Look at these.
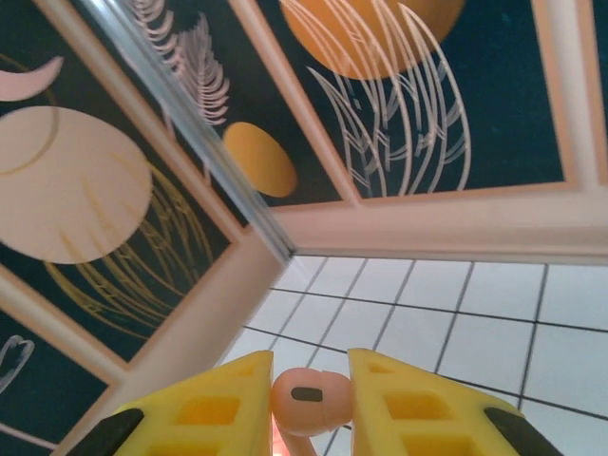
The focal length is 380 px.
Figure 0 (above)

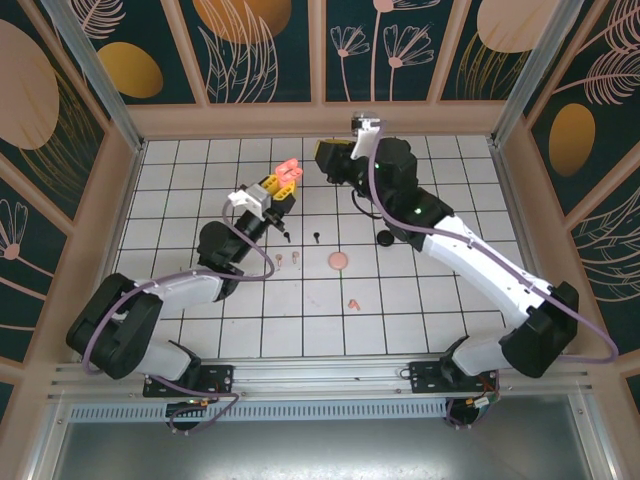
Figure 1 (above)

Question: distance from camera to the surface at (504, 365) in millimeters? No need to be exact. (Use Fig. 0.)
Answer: 445 millimeters.

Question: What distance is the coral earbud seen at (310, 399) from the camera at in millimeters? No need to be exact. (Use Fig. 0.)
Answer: 86 millimeters.

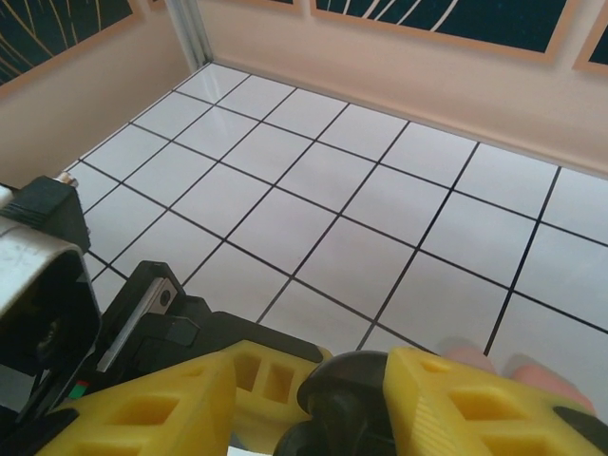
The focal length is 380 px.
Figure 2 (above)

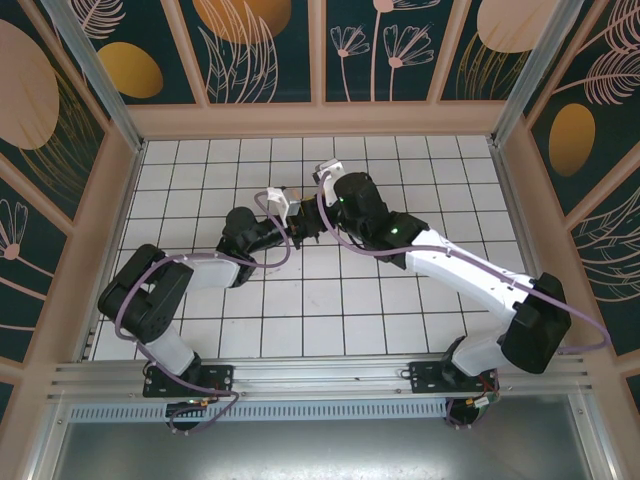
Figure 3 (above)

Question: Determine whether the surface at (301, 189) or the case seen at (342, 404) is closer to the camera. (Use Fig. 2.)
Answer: The case seen at (342, 404).

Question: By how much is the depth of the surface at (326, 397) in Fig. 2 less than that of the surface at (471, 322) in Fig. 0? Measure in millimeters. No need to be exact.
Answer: 412 millimeters.

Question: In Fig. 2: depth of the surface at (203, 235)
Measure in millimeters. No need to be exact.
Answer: 458 millimeters.

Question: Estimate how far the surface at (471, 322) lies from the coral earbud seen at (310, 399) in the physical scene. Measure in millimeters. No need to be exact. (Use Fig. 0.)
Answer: 489 millimeters.

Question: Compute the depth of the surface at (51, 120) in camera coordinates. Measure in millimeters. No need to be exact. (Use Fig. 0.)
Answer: 589 millimeters.

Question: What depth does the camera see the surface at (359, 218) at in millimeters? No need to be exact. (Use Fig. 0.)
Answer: 717 millimeters.

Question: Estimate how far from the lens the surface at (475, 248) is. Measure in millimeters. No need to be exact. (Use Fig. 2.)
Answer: 405 millimeters.

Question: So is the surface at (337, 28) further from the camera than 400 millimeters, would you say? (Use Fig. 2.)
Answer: Yes.

